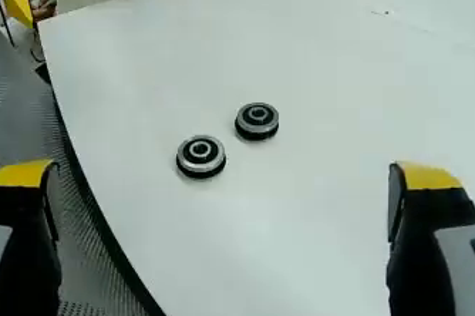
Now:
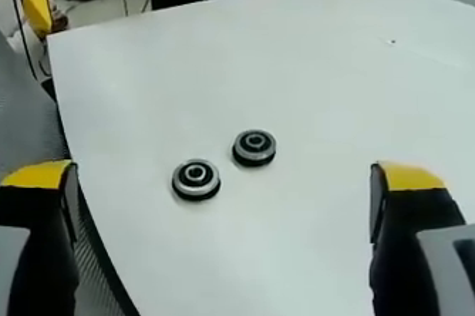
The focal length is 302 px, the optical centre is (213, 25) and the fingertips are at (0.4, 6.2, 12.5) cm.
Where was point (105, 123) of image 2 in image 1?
[103, 104]
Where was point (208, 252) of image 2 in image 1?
[219, 231]
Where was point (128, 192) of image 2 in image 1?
[132, 174]
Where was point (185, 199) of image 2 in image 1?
[191, 177]
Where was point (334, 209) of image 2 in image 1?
[343, 182]
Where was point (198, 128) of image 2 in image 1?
[198, 104]
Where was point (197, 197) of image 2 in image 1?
[204, 174]
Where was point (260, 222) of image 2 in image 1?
[270, 197]
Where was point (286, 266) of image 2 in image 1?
[299, 242]
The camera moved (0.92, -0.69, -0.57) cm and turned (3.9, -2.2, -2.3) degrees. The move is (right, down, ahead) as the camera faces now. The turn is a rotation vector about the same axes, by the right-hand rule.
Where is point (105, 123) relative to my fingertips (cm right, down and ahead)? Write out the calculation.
In image 1: (103, 104)
Lens distortion: too large to triangulate
Estimated depth: about 34.6 cm
Right of the camera: about -13.4 cm
Down from the camera: about 12.2 cm
Offset = (right, down, depth) - fingertips = (-13.4, 12.2, 34.6) - (0.4, 6.2, 12.5) = (-13.8, 6.0, 22.1) cm
Between the fingers? no
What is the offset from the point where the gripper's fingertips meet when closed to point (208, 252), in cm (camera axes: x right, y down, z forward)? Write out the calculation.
In image 1: (219, 231)
Lens distortion: too large to triangulate
Estimated depth: about 18.7 cm
Right of the camera: about -0.4 cm
Down from the camera: about 17.7 cm
Offset = (right, down, depth) - fingertips = (-0.4, 17.7, 18.7) - (0.4, 6.2, 12.5) = (-0.8, 11.5, 6.2) cm
Between the fingers? no
